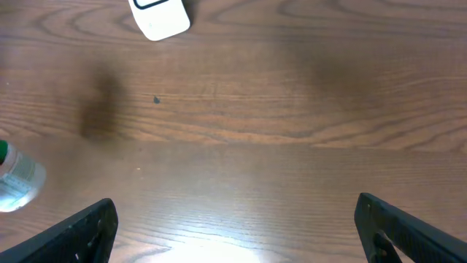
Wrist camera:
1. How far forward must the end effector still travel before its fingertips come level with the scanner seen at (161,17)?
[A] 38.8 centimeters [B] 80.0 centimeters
A
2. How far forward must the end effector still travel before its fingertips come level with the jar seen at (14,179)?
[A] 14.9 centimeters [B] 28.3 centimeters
A
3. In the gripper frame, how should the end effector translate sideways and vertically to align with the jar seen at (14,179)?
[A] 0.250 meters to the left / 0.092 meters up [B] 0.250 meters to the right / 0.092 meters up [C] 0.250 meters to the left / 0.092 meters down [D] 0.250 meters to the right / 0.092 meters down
C
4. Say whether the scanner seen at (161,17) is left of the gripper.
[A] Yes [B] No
A
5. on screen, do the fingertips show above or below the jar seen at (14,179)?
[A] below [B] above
A
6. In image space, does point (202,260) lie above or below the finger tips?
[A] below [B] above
A
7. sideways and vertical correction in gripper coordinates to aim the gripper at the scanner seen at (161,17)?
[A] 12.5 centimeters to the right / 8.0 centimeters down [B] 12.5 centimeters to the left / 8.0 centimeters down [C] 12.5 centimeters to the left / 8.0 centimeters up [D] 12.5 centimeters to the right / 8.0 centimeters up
C
